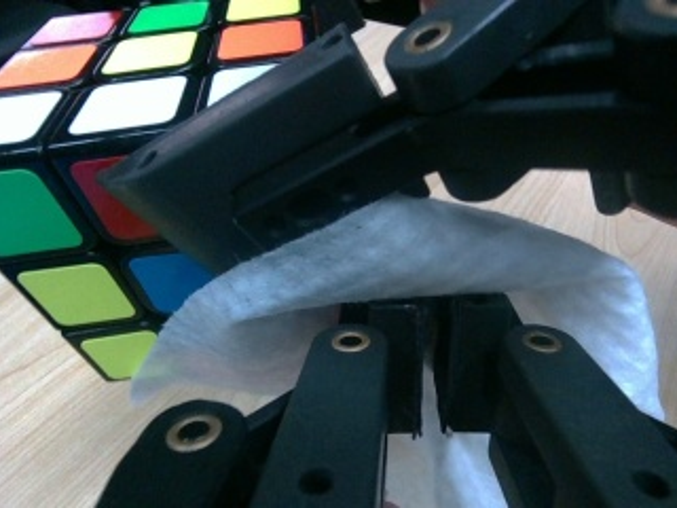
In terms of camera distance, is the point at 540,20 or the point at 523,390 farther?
the point at 523,390

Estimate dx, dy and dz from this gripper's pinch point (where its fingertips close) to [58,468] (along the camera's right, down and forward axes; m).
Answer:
(-0.128, 0.076, 0.075)

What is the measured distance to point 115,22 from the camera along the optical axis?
0.080 m

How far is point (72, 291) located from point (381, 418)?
0.157ft

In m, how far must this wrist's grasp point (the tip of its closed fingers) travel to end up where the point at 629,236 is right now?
0.187

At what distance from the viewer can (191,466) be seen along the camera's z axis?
6.4 cm

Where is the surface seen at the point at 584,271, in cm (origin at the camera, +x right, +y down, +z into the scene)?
(5.0, 0.4, 8.9)

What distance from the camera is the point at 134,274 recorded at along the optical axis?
0.066m

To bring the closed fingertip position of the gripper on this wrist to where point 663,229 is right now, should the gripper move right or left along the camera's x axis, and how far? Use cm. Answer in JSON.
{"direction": "right", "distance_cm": 15.9}

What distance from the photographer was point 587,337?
0.313 ft

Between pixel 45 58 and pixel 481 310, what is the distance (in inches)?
3.27

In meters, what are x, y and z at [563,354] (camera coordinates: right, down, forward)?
(0.039, 0.018, 0.077)

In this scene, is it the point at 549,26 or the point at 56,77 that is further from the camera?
the point at 56,77

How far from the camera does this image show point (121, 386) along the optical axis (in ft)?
0.683

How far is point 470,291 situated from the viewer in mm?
92

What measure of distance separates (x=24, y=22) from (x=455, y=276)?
1205mm

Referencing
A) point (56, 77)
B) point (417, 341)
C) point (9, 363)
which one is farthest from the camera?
point (9, 363)

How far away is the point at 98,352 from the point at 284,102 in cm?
5.9

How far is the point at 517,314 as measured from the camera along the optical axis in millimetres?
91

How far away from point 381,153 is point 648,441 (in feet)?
0.175

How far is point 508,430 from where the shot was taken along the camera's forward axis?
0.083 metres

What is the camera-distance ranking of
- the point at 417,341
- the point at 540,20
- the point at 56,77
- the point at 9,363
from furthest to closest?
the point at 9,363
the point at 417,341
the point at 56,77
the point at 540,20

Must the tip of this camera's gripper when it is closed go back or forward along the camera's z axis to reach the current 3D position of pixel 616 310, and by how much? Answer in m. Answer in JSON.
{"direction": "back", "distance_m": 0.020}

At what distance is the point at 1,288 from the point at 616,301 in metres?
0.287

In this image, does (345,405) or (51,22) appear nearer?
(345,405)

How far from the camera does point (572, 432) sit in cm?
6.0

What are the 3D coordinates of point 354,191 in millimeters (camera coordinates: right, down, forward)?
(2, -6, 47)
